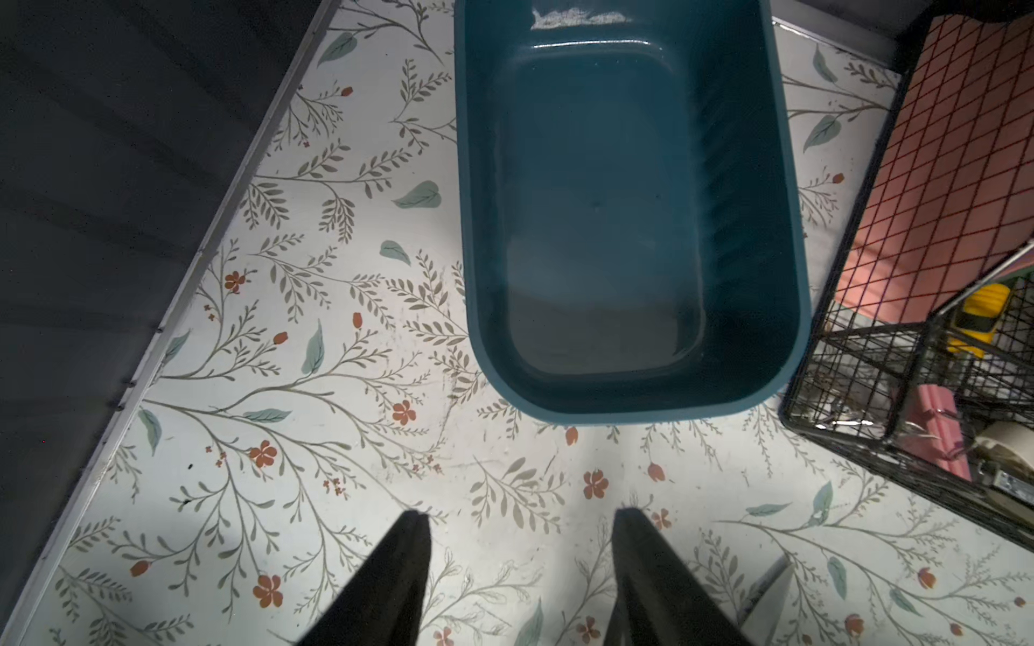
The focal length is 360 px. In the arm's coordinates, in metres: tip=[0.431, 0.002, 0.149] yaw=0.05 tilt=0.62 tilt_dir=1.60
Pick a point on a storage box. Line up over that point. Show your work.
Storage box: pixel (727, 167)
Where the gripper would land: (513, 440)
Gap right in the picture ~ 0.130 m
Gap up in the picture ~ 0.154 m
Picture right, in the arm's axes = (cos(yaw), sin(yaw)) = (cos(0.05), sin(0.05)) = (0.999, 0.050)
Picture up, in the arm's axes = (-sin(yaw), cos(yaw)) = (-0.050, 0.999)
Move = gap right * picture right + gap up * picture up = 0.130 * (0.999, 0.050) + 0.154 * (-0.050, 0.999) = (0.122, 0.160) m
Target = tip + move = (0.431, 0.002) + (0.122, 0.160) = (0.553, 0.162) m
Length of the move = sqrt(0.122**2 + 0.160**2) = 0.201 m
Lined up to begin with (within 0.02 m)? 0.201 >= 0.02, so no
